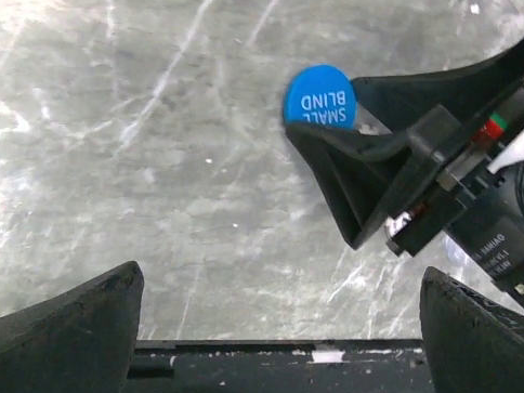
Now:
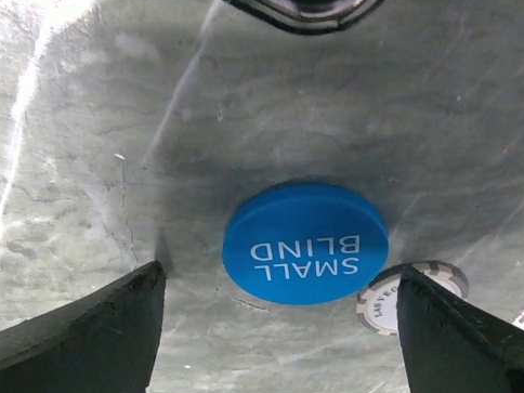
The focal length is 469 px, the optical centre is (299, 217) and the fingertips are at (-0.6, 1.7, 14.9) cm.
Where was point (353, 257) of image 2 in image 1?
[343, 107]
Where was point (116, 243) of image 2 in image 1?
[221, 99]
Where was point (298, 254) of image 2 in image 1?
[321, 104]
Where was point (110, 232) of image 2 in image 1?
[220, 91]
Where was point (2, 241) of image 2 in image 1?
[160, 95]
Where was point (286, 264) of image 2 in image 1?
[316, 113]
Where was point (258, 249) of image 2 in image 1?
[304, 101]
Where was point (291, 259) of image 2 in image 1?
[318, 109]
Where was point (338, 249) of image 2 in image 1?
[337, 101]
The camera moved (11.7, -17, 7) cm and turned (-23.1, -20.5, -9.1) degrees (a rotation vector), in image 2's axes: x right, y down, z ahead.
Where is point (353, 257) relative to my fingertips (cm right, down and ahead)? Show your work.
Same point in image 1: (343, 107)
Lens distortion: small
Without the rotation = (343, 107) rotated by (23.1, 20.5, 9.1) degrees = (603, -133)
Shift in y = -133 − 257 = -390 px
Pixels from centre = -133 − 217 = -350 px
Depth = (focal length × move down − pixels from centre × move ahead) ÷ shift = (469 × (-17) − (-350) × 7) ÷ (-390) = (-7973 − (-2450)) ÷ (-390) = -5523 ÷ (-390) = 14.2 cm
Right of the camera = (x − centre x) × depth ÷ focal length = (353 − 299) × 14.2 ÷ 469 = 1.6 cm
Down from the camera = (y − centre y) × depth ÷ focal length = (257 − 217) × 14.2 ÷ 469 = 1.2 cm
From the fingertips = (right, down, depth) − fingertips = (1.6, 1.2, 14.2) − (-0.6, 1.7, 14.9) = (2.2, -0.5, -0.7) cm
Between the fingers? maybe
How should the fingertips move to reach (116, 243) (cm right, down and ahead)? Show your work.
Same point in image 1: (221, 99)
Lens distortion: small
Without the rotation = (221, 99) rotated by (23.1, 20.5, 9.1) degrees = (437, -143)
Shift in y = -143 − 243 = -386 px
Pixels from centre = -143 − 217 = -360 px
Depth = (focal length × move down − pixels from centre × move ahead) ÷ shift = (469 × (-17) − (-360) × 7) ÷ (-386) = (-7973 − (-2520)) ÷ (-386) = -5453 ÷ (-386) = 14.1 cm
Right of the camera = (x − centre x) × depth ÷ focal length = (116 − 299) × 14.1 ÷ 469 = -5.5 cm
Down from the camera = (y − centre y) × depth ÷ focal length = (243 − 217) × 14.1 ÷ 469 = 0.8 cm
From the fingertips = (right, down, depth) − fingertips = (-5.5, 0.8, 14.1) − (-0.6, 1.7, 14.9) = (-4.9, -0.9, -0.8) cm
Between the fingers? maybe
